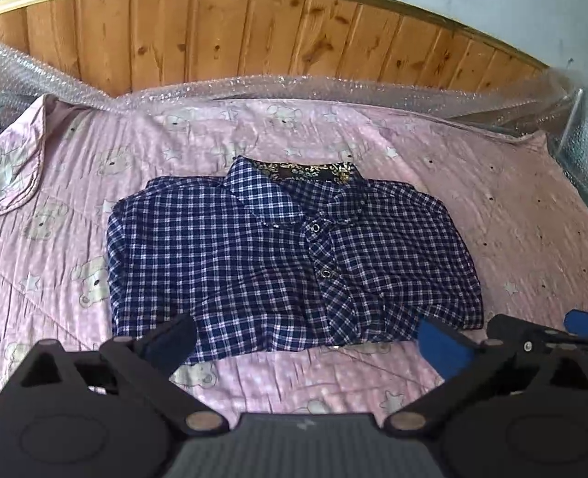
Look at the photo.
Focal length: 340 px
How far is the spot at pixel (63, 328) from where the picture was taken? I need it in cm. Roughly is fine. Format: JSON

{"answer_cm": 27}

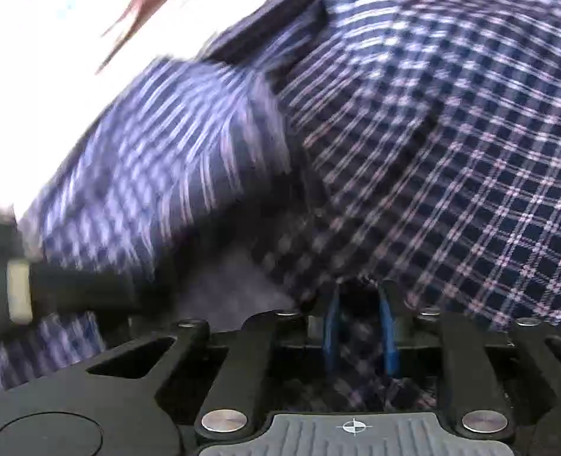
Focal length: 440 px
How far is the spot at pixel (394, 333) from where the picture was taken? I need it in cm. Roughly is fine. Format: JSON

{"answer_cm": 10}

